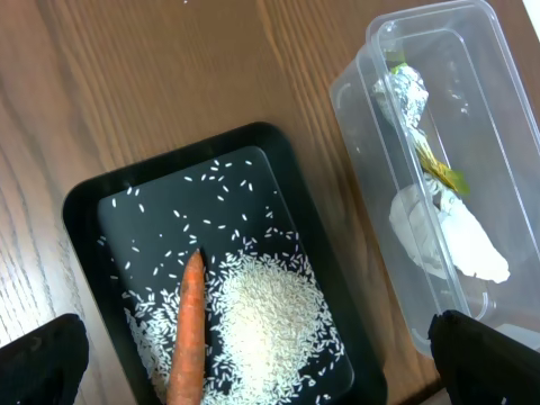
Q1. How far from the camera would you say the point at 259,282 is (centimeters)?
A1. 32.6 cm

Q2. I'm wondering how far the point at 401,142 is from the point at 361,182. [centimeters]
A2. 8.9 cm

Q3. please estimate depth for the point at 401,142
[centimeters]
A3. 27.6 cm

Q4. Of the two, the point at 361,182 and the point at 52,161, which is closest to the camera?
A4. the point at 52,161

Q5. Please estimate how far the point at 422,381 lies from the point at 19,161. [centimeters]
A5. 41.8 cm

Q6. what is distance of the point at 422,381 to the camera
[centimeters]
A6. 36.5 cm

